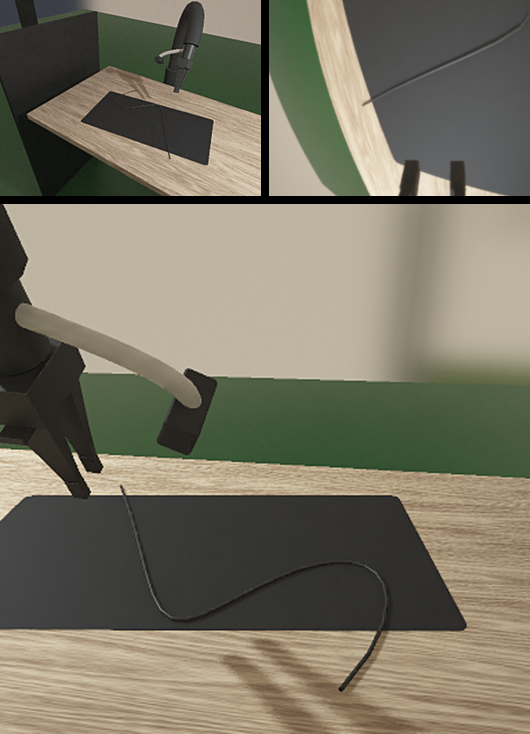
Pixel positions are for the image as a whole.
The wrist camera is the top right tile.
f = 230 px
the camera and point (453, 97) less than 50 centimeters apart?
Yes.

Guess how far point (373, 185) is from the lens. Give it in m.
Approximately 0.593 meters.

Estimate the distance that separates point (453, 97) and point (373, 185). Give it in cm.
Approximately 43.3 centimeters.

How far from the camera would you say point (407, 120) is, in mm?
Approximately 340 millimeters.

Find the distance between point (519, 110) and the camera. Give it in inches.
Approximately 8.2 inches.

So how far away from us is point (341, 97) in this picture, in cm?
Approximately 44.7 centimeters.

